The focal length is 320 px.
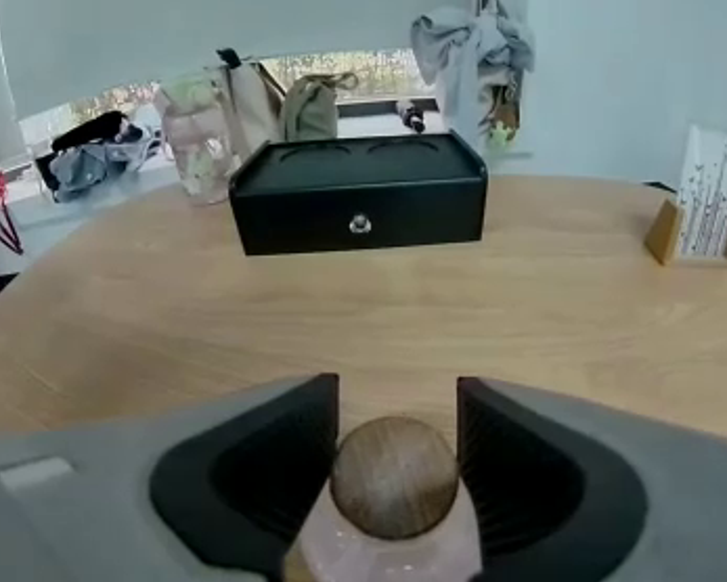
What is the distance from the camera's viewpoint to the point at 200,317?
0.259m

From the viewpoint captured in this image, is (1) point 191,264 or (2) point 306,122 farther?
(2) point 306,122

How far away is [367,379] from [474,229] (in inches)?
7.16

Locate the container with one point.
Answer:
(390,522)

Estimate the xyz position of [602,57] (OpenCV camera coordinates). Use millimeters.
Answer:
(799, -753, 700)

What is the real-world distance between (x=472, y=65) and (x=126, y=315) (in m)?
0.861

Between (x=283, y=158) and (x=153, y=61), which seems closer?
(x=283, y=158)

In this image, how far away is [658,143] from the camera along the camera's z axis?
0.955m

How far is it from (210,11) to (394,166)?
3.127ft

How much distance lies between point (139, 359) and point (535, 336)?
0.981ft

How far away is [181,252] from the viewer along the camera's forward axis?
1.099 feet

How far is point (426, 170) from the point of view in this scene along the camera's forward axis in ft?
0.938

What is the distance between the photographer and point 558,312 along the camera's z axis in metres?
0.226

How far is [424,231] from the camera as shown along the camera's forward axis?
29.8 centimetres

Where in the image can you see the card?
[705, 191]

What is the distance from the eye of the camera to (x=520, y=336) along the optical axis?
0.216m

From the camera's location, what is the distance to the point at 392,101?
101.9 centimetres

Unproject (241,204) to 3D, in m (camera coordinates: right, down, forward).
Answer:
(-0.114, -0.078, 0.281)

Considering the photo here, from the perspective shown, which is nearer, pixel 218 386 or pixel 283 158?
pixel 218 386
